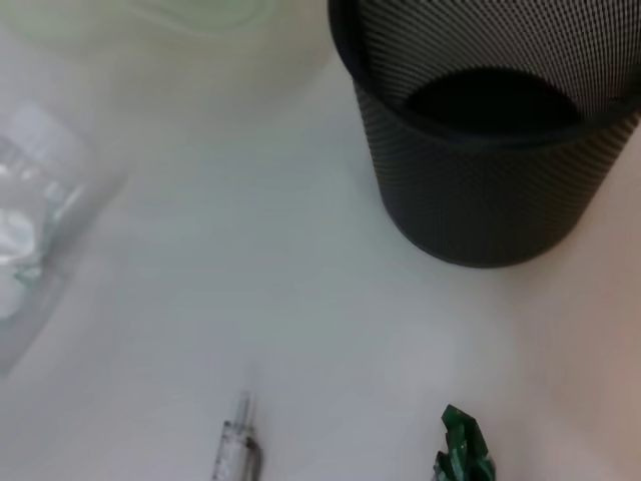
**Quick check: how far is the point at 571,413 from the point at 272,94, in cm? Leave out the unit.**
17.0

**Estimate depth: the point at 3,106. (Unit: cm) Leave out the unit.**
28.7

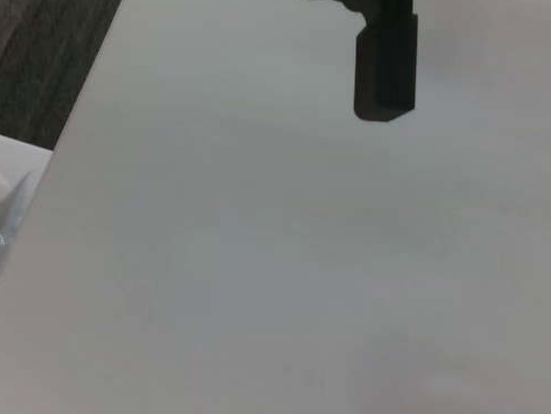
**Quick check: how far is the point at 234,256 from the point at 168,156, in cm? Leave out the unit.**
4.2

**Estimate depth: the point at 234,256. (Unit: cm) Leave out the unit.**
21.8

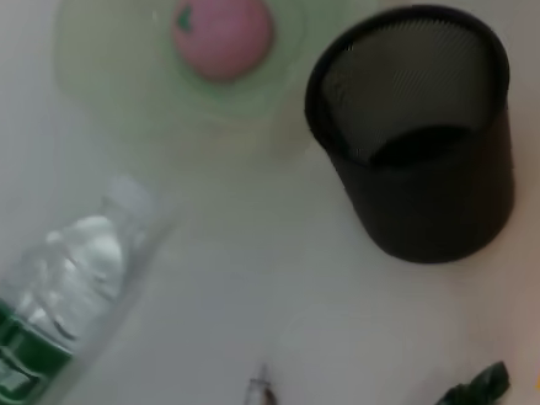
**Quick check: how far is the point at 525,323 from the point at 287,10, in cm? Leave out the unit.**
24.8

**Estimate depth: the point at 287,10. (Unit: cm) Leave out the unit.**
48.2

